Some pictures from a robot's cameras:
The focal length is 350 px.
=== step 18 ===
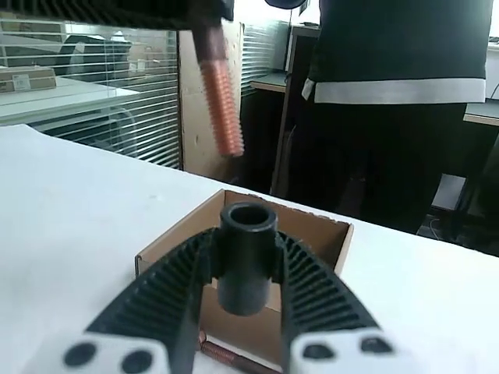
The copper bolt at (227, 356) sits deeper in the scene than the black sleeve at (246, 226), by 13.8cm.
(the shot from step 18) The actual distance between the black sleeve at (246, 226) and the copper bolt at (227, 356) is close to 17.7cm.
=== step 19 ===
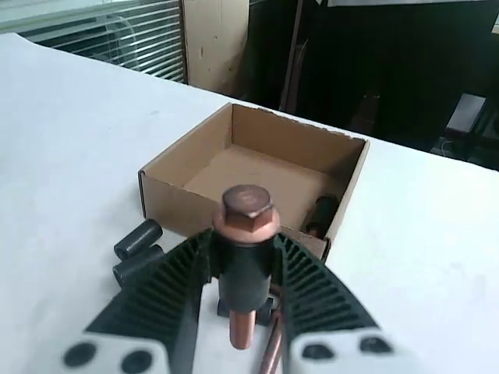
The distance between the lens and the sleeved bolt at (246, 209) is 11.1cm.
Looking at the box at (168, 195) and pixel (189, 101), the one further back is pixel (189, 101).
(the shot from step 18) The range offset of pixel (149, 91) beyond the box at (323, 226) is 68.2cm.
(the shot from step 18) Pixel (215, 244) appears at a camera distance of 12.6cm.
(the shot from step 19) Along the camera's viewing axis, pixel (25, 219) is 29.5cm out.
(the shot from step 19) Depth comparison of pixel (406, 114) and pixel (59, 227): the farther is pixel (406, 114).
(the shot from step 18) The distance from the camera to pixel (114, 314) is 8.7cm.
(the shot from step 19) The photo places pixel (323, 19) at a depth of 83.5cm.
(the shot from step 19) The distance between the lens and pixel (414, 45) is 75.6cm.
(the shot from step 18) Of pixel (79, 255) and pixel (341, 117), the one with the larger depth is pixel (341, 117).
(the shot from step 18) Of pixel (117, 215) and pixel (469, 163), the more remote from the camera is pixel (469, 163).
